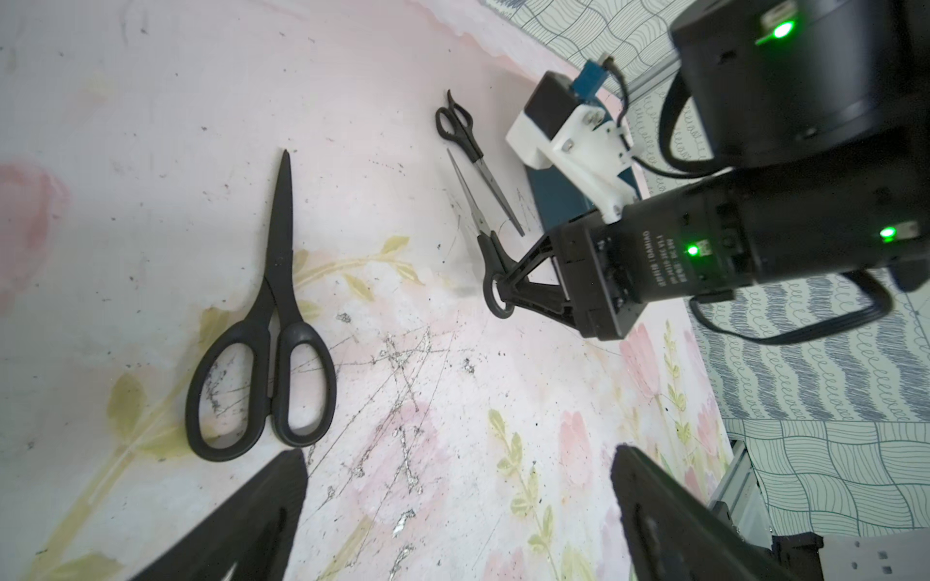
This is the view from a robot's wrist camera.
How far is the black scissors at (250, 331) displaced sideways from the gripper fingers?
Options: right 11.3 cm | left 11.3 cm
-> left 11.3 cm
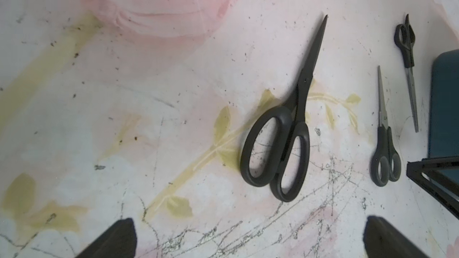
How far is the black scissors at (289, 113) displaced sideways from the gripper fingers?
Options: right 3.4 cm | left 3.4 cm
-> right 3.4 cm
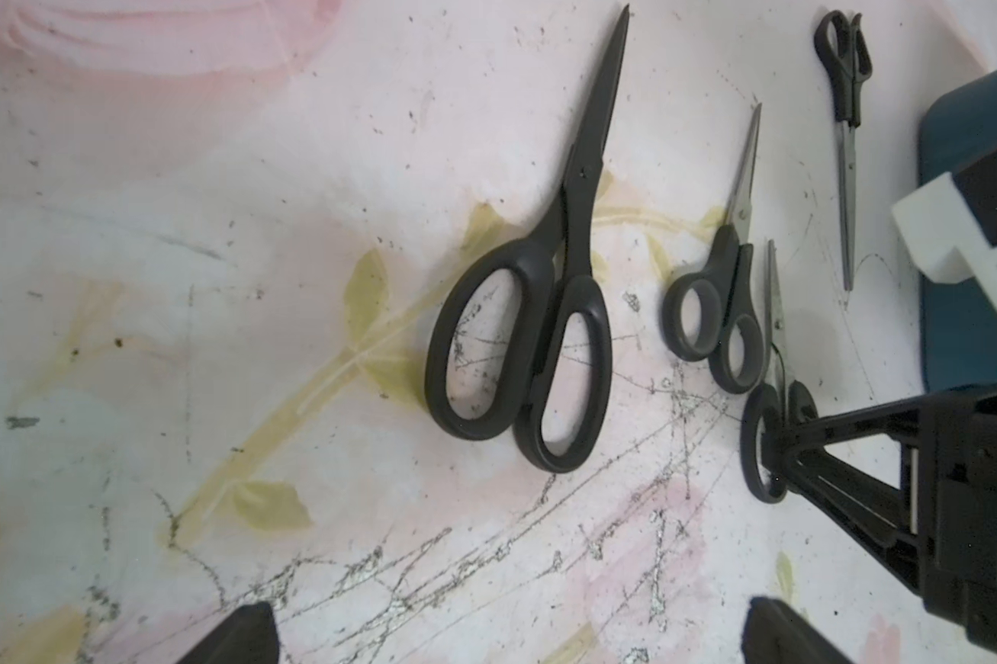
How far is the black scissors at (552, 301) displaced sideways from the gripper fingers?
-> right 1.5 cm
